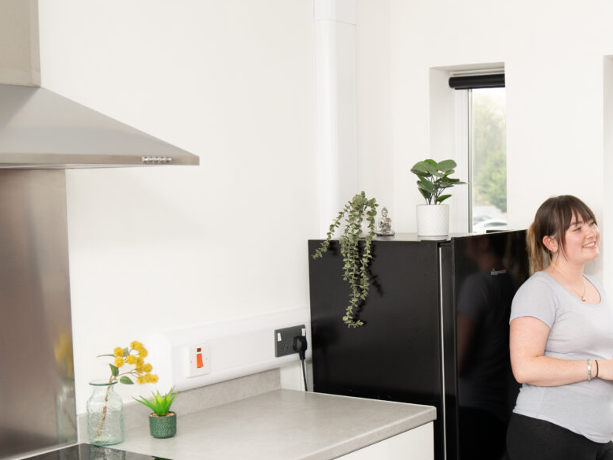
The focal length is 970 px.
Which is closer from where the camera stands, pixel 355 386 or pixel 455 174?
pixel 355 386

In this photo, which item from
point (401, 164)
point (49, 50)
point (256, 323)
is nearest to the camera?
point (49, 50)

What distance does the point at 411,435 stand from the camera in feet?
9.16

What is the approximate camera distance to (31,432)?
2.57 meters

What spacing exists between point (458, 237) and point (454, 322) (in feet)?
0.84

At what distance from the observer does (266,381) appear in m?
3.19

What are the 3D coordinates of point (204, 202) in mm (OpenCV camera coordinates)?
(-296, -82, 3017)

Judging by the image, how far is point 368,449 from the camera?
8.63ft

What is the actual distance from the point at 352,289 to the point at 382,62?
39.7 inches

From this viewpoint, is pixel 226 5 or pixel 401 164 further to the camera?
pixel 401 164

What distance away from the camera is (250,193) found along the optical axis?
316cm

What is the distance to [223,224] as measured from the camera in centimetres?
307

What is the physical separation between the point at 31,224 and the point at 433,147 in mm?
1627

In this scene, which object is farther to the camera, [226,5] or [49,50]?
[226,5]

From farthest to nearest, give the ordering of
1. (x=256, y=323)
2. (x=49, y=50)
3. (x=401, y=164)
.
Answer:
(x=401, y=164), (x=256, y=323), (x=49, y=50)

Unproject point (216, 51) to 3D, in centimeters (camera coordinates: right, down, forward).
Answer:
(-26, -54, 306)

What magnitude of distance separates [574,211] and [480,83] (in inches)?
36.5

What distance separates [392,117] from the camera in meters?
3.72

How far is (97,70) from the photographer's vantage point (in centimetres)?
273

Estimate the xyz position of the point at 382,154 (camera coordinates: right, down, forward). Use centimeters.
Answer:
(29, -28, 367)

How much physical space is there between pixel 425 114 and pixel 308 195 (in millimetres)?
598

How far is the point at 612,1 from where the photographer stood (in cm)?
317

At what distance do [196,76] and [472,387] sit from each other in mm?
1252
